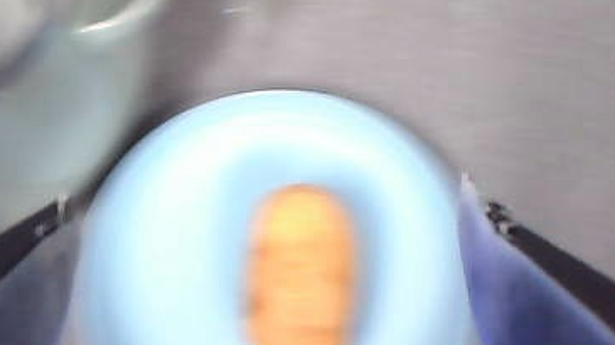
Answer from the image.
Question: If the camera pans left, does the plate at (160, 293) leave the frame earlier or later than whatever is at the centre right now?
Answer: later

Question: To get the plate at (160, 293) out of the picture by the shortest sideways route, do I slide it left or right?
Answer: left

